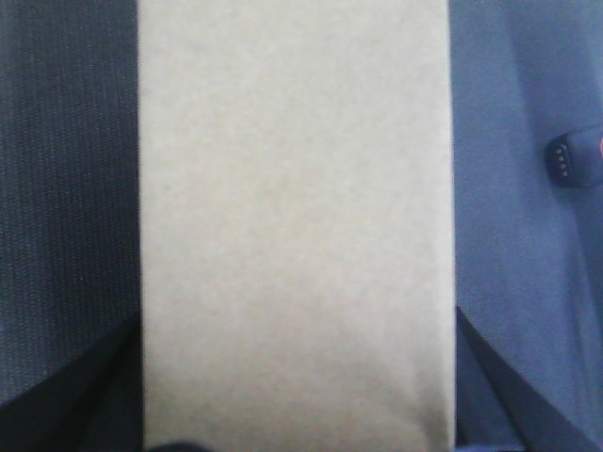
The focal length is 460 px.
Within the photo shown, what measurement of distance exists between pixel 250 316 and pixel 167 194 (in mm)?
24

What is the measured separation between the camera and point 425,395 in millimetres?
72

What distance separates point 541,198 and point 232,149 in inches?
11.76

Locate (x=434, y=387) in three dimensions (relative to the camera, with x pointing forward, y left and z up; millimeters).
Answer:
(72, -22, -28)

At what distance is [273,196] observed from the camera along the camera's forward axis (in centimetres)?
7.5

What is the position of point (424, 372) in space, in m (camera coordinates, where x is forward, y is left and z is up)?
(0.072, -0.021, -0.026)

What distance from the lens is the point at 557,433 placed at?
6.3 centimetres

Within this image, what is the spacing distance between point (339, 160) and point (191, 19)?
0.112ft

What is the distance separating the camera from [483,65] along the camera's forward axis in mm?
312

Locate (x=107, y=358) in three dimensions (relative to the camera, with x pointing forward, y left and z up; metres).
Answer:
(0.080, 0.032, -0.026)

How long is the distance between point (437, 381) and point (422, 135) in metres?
0.039

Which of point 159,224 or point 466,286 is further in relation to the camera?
point 466,286

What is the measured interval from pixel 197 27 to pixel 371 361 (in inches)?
2.40

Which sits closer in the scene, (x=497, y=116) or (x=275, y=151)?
(x=275, y=151)

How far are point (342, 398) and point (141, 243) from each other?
41 millimetres

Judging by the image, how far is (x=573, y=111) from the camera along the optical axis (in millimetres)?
360

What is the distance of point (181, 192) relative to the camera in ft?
0.248

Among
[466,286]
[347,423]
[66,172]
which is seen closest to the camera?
[347,423]

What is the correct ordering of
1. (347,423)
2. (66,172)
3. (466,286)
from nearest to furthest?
(347,423)
(66,172)
(466,286)

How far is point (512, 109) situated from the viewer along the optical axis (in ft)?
1.033

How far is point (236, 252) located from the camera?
75 millimetres

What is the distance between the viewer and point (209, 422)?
0.238 ft
